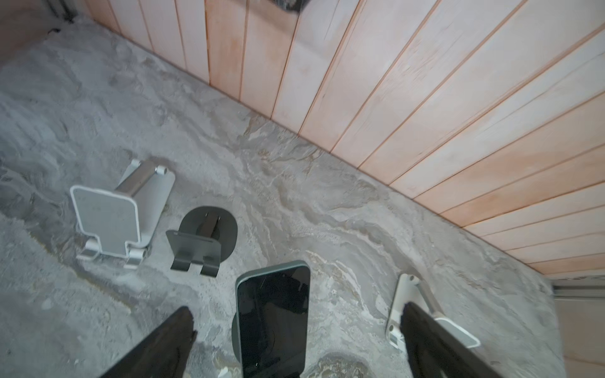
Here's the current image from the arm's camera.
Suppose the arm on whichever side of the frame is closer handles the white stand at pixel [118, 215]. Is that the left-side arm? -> yes
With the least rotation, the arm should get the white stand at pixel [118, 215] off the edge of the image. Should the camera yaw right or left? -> right
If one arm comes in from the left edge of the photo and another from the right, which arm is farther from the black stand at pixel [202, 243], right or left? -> right
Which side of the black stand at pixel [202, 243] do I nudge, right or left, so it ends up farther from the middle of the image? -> right
